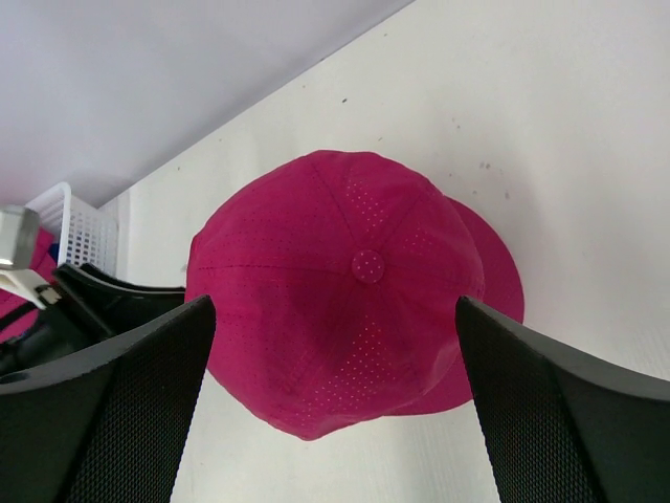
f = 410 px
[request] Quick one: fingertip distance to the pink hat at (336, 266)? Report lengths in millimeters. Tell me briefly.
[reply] Close to 34 mm.
